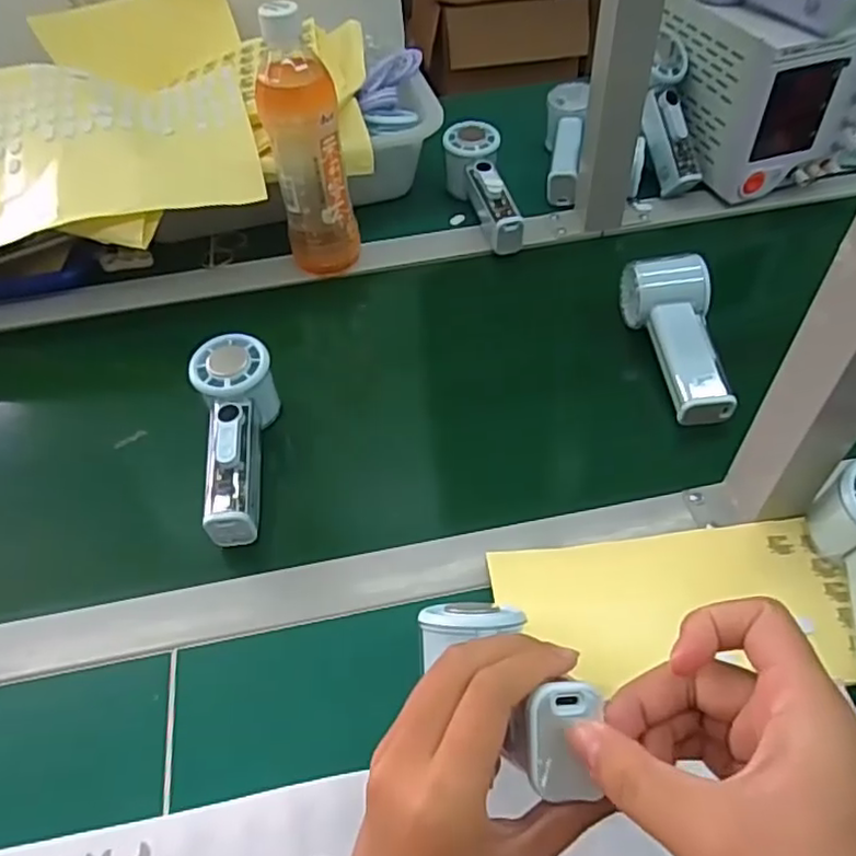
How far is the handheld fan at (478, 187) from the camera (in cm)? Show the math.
Edges: (463, 121), (499, 255)
Actual span ≈ 14.0 cm
Span in pixels = √((499 - 463)² + (255 - 121)²) = 139 px
Focal length ≈ 670 px
Depth = focal length · actual span / span in pixels = 670 · 14.0 / 139 = 67.5 cm
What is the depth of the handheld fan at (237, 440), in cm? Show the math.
Edges: (228, 333), (248, 545)
Actual span ≈ 15.5 cm
Span in pixels = √((248 - 228)² + (545 - 333)²) = 213 px
Depth = focal length · actual span / span in pixels = 670 · 15.5 / 213 = 48.8 cm
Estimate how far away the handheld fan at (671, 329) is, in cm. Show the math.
Edges: (658, 257), (694, 425)
Actual span ≈ 13.7 cm
Span in pixels = √((694 - 658)² + (425 - 257)²) = 172 px
Depth = focal length · actual span / span in pixels = 670 · 13.7 / 172 = 53.4 cm
